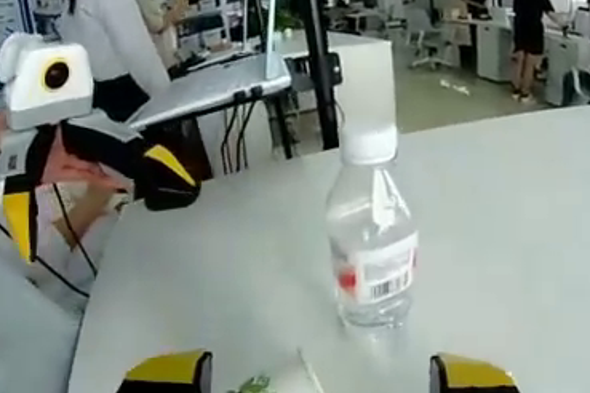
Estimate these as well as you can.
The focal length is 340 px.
will need to grip the bottle at (373, 235), how wide is it
A rough figure will do. 5 cm
What's the length of the vector from the cap at (366, 144) to the bottle at (373, 235)? A rough figure will do. 5 cm
So how far away from us is the cap at (366, 144) in this picture? A rough figure will do. 17 cm
